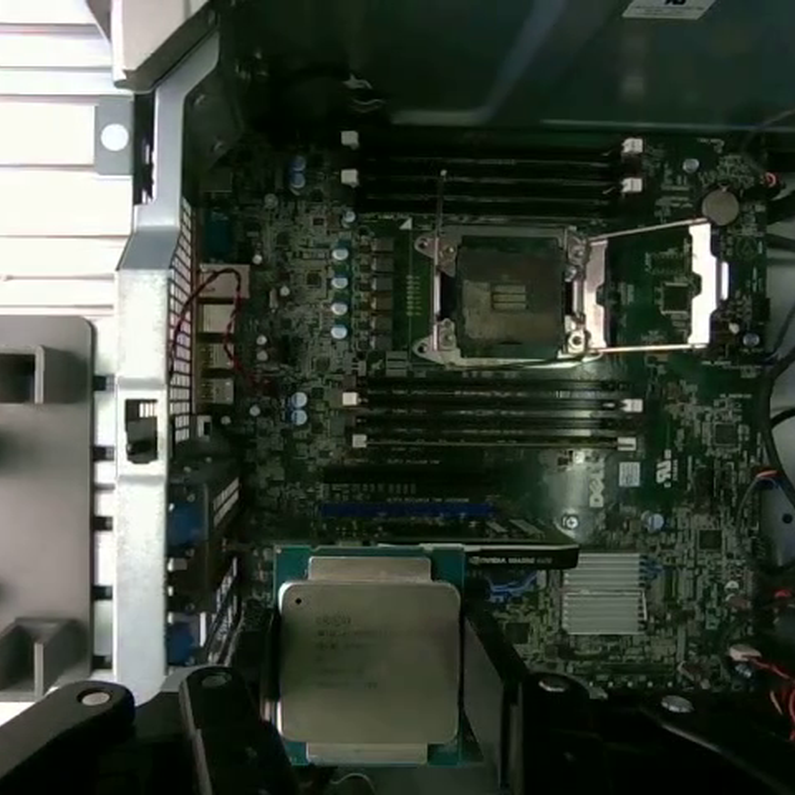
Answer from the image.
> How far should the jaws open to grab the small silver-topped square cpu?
4.1 cm wide.
